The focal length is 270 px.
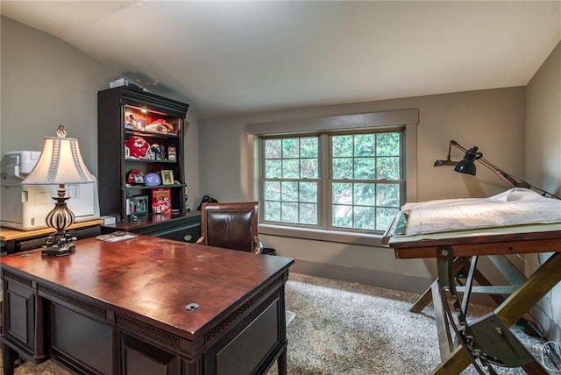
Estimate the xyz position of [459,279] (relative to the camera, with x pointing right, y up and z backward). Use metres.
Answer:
(1.71, -0.88, -2.56)

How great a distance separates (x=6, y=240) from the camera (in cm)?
183

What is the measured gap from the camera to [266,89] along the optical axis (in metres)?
2.90

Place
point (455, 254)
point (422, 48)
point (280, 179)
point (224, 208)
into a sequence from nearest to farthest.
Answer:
1. point (455, 254)
2. point (422, 48)
3. point (224, 208)
4. point (280, 179)

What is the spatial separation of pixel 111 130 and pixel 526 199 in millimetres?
3410

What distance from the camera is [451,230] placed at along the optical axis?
46.1 inches

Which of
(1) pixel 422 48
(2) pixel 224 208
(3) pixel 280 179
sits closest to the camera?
(1) pixel 422 48

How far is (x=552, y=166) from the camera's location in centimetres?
188

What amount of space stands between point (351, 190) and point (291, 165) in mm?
838

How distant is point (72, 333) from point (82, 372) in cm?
19

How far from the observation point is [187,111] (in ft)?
11.6

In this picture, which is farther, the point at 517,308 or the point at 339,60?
the point at 339,60

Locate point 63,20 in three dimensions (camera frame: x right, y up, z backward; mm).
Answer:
(-1814, 1396, -2244)

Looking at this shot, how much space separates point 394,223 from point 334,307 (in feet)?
4.34

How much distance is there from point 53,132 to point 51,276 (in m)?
1.86

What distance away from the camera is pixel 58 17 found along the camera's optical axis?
2213mm

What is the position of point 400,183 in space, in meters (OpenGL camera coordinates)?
(1.30, 0.04, -2.91)

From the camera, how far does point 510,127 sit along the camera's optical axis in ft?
7.74

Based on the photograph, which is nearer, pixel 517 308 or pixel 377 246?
pixel 517 308

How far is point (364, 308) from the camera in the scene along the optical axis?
2436mm

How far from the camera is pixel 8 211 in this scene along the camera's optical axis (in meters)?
2.05

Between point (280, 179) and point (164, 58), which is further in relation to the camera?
point (280, 179)

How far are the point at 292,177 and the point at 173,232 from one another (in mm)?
1556
